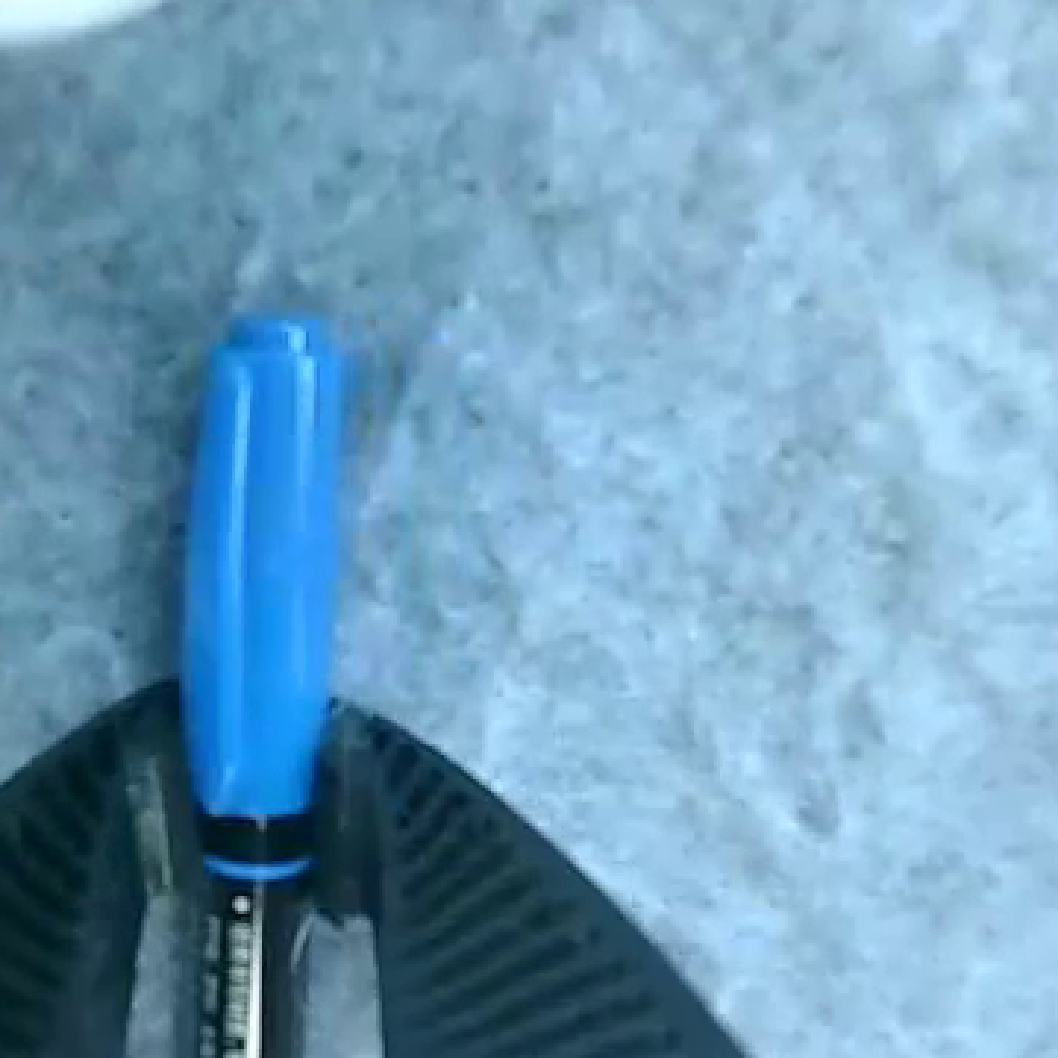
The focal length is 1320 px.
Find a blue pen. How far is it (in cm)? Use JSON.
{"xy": [257, 518], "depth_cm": 10.3}
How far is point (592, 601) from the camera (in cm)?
12.0
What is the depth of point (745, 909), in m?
0.126
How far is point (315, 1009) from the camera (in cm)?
12.0
